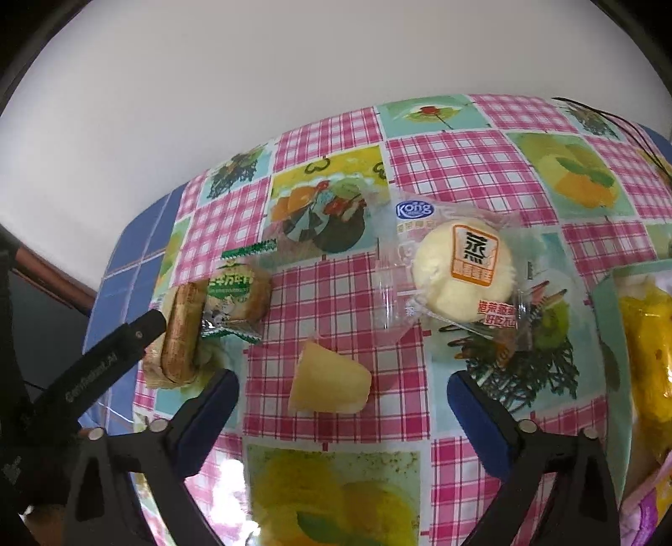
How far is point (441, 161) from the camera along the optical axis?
0.186 meters

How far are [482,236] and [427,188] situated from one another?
0.092 m

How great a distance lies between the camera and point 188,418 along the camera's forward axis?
68 millimetres

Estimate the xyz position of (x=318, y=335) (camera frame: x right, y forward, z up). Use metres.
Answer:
(-0.015, 0.166, -0.026)

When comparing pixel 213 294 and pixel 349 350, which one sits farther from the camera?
pixel 213 294

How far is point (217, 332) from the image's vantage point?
0.184 m

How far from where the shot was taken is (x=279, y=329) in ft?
0.582

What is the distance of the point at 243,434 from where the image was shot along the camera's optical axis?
15.2cm

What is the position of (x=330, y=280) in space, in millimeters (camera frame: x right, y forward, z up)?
(-7, 179, 11)

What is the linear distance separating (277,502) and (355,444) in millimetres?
71

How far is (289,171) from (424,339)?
0.210m

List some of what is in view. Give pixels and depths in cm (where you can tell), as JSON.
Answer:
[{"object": "green packet", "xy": [240, 293], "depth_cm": 17.4}, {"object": "pale green tray", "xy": [605, 302]}, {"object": "round cake", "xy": [462, 272], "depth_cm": 10.5}, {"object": "black cable", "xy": [661, 167]}, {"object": "yellow jelly cup", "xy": [328, 384], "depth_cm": 11.9}]

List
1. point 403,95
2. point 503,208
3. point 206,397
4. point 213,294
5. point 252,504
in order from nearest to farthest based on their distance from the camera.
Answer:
point 206,397, point 252,504, point 503,208, point 213,294, point 403,95

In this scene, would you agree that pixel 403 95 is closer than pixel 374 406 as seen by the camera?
No

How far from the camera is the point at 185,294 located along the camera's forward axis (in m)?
0.190

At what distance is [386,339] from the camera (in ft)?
0.496

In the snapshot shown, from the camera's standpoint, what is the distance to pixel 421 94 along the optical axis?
0.770ft

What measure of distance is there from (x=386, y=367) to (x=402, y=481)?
6.9 centimetres
